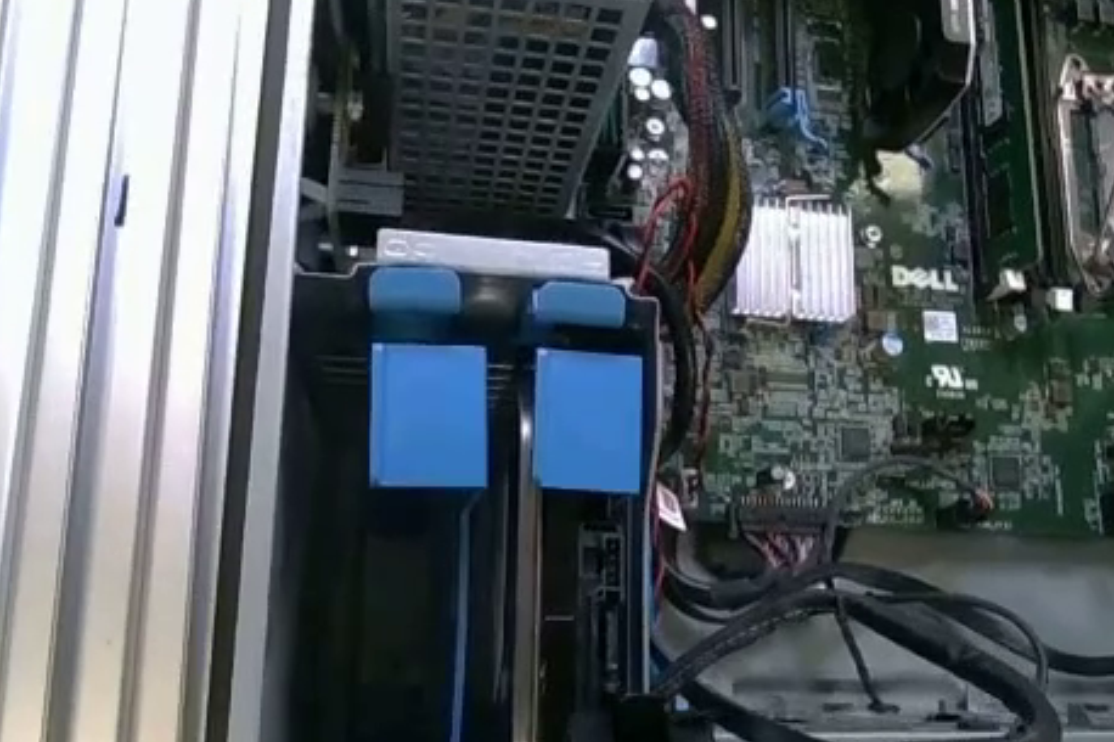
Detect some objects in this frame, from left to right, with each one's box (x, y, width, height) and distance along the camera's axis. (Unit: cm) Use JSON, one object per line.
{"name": "black cable", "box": [666, 560, 127, 51], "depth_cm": 31.3}
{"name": "silver heat sink", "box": [732, 197, 127, 127], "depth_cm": 33.9}
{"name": "black cable", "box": [817, 455, 171, 105], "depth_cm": 32.3}

